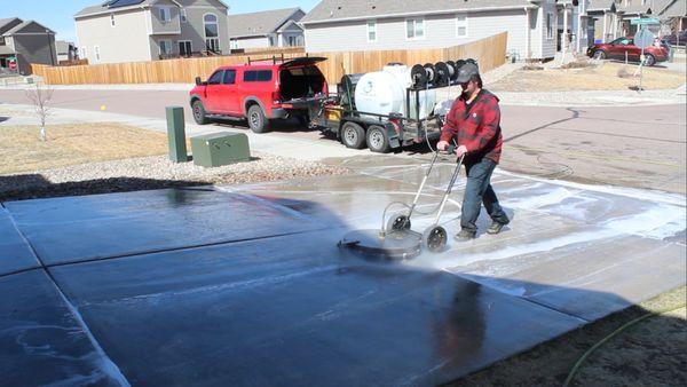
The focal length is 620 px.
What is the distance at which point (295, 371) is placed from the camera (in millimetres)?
4035

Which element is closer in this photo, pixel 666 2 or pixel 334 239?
pixel 334 239

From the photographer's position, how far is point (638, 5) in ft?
206

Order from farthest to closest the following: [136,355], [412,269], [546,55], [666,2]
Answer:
[666,2] → [546,55] → [412,269] → [136,355]

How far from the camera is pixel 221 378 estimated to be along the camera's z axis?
3.91 meters

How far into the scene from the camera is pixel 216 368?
404cm

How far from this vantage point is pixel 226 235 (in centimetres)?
720

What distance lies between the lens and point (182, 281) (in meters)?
5.62

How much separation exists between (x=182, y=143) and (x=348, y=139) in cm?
380

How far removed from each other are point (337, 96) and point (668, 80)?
2313cm

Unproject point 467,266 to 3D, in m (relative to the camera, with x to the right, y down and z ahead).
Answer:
(1.24, 0.73, 6.24)

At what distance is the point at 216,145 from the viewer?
11.9 metres

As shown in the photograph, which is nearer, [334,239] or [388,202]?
[334,239]

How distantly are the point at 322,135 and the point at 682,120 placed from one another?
34.3ft

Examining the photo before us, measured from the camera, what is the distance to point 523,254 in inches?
260

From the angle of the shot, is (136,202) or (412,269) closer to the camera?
(412,269)

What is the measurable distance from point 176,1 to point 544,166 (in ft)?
173

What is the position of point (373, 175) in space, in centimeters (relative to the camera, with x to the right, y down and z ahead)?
(54, -32, 1118)

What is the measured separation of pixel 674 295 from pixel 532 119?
45.8ft

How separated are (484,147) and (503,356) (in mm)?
2934

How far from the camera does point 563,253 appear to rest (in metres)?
6.64

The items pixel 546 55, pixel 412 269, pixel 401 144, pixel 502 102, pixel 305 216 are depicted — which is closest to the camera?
pixel 412 269

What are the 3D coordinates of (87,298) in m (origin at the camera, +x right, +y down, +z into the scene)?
(-2.10, 0.86, 5.13)
